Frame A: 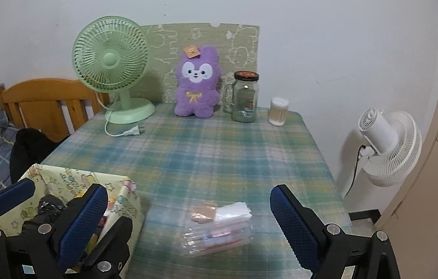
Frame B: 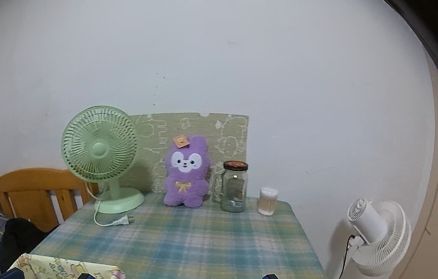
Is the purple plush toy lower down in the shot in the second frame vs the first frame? yes
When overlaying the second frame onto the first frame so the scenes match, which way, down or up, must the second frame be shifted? up
